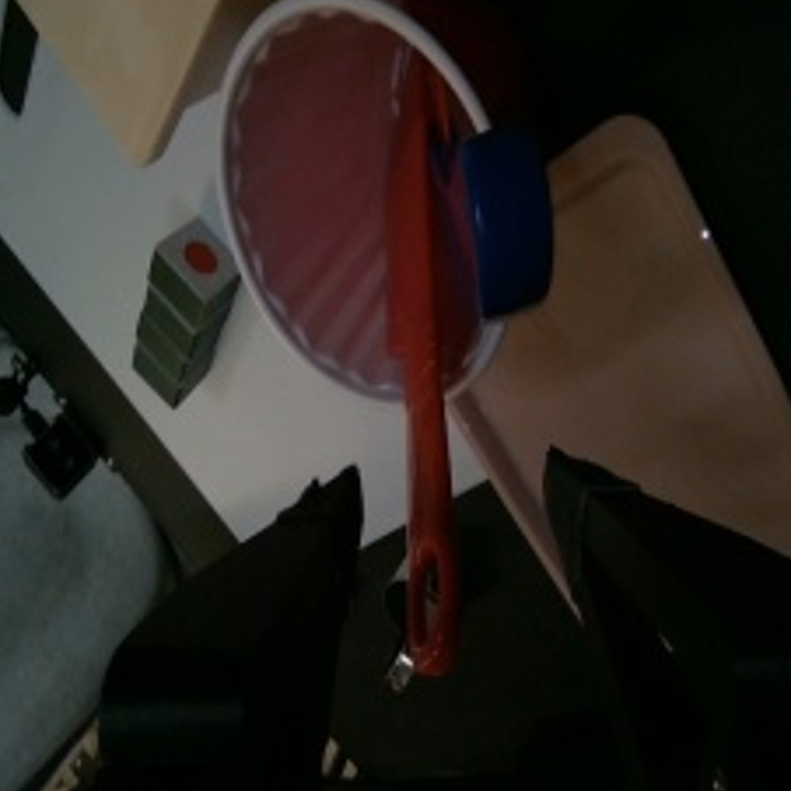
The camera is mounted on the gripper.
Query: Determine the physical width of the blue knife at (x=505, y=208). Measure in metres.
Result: roughly 0.015 metres
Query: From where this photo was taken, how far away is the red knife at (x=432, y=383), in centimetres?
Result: roughly 15.7 centimetres
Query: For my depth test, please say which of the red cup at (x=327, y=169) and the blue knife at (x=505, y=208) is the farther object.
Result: the red cup
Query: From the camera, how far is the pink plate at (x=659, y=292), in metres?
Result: roughly 0.251 metres
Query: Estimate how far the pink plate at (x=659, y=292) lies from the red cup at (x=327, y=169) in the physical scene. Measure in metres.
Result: roughly 0.154 metres
